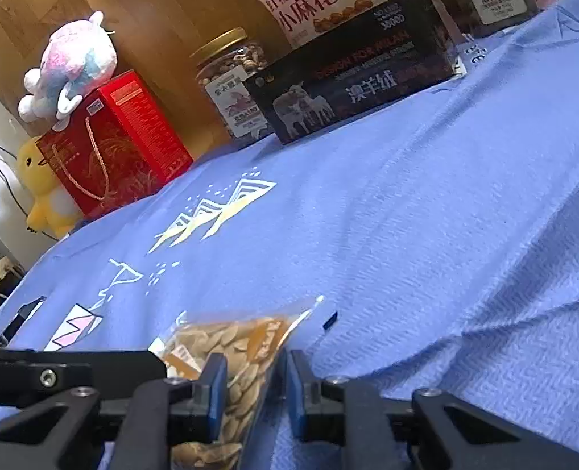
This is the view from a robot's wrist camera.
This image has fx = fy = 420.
> How far is the red gift box at column 111, row 142 from me, looking through this camera?
61.4 centimetres
> does the camera sit more than 100 centimetres from the yellow duck at column 43, row 188
True or false?
false
> Is the spot at column 37, row 55 nearer to the camera than the plush toy at column 66, row 68, or the other way round?
the plush toy at column 66, row 68
> Estimate the distance between the camera and the spot at column 532, row 136.
19.3 centimetres
